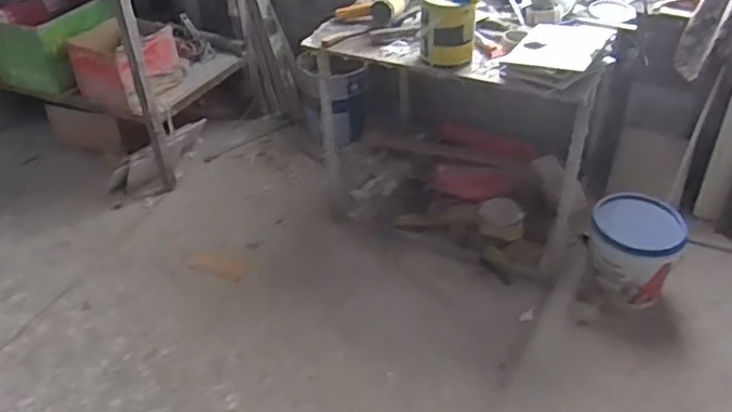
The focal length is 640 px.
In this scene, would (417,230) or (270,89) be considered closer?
(417,230)

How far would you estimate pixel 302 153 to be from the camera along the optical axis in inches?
107.89

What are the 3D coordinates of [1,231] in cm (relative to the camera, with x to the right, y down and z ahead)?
(-134.1, 9.4, 233.3)

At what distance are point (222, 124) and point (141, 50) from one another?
2.340 feet

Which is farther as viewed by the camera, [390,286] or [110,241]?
[110,241]

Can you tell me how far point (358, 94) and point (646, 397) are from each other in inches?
60.44

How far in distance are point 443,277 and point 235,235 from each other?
764 millimetres

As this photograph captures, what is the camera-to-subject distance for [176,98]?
2389mm

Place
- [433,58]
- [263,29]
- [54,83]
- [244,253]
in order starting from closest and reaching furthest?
[433,58], [244,253], [54,83], [263,29]

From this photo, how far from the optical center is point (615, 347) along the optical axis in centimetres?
187.9

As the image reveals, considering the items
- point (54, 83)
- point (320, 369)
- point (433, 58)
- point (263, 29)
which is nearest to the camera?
point (433, 58)

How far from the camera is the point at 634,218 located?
6.300ft

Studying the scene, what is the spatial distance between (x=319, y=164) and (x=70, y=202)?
3.216ft

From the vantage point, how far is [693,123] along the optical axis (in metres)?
2.223

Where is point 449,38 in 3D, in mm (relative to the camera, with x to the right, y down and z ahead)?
(214, -432, 1619)

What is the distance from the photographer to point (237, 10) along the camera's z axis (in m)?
2.628

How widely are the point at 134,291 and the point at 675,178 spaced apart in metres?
1.948

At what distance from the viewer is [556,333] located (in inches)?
75.89

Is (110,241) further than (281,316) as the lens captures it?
Yes

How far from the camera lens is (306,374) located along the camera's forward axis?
1882 millimetres

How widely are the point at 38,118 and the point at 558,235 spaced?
6.893 feet

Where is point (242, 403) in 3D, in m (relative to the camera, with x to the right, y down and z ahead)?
(-0.343, 0.548, 1.790)

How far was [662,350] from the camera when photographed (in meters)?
1.873
